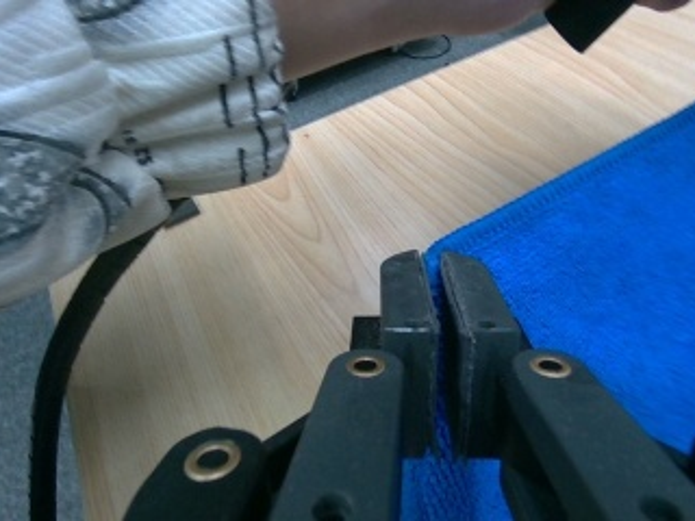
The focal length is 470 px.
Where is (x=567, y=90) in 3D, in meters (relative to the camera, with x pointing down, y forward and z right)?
(-0.112, 0.298, 0.145)

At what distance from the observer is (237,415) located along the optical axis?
19.2 cm

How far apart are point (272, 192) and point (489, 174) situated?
0.408 ft

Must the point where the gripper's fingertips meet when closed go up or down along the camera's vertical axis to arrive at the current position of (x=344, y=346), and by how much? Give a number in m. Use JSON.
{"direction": "down", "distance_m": 0.030}

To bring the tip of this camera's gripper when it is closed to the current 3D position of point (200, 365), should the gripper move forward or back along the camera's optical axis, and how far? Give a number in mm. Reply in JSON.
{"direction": "forward", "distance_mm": 98}

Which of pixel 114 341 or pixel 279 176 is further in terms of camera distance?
pixel 279 176

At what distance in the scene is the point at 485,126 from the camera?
0.937 feet

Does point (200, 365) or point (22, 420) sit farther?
point (22, 420)

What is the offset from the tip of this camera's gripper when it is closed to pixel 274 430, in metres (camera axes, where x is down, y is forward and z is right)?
(0.059, 0.074, -0.046)

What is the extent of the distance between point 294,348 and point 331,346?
1.6 cm

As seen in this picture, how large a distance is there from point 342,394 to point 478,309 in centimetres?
3.0

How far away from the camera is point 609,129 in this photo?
266 millimetres

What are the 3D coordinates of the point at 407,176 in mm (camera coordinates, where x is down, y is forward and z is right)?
(-48, 268, 35)

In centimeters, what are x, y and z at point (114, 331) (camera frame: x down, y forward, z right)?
(3.3, 23.0, -10.9)

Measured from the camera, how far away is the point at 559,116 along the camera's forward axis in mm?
282

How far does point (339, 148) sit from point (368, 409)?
0.821 feet

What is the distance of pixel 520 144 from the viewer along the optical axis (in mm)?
270

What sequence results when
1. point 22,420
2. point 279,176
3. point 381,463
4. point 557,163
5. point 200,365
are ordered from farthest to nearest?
point 22,420 → point 279,176 → point 557,163 → point 200,365 → point 381,463

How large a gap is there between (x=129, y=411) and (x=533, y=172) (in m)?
0.227

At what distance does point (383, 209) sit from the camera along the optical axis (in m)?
0.254

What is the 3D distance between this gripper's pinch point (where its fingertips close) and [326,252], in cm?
13.2

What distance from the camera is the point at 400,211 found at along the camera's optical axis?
0.251m

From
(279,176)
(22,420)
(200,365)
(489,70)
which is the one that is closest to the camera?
(200,365)

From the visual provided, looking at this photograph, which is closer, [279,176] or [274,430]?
[274,430]

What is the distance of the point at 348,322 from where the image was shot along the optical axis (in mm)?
211

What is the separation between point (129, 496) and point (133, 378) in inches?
1.95

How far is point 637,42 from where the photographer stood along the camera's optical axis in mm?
322
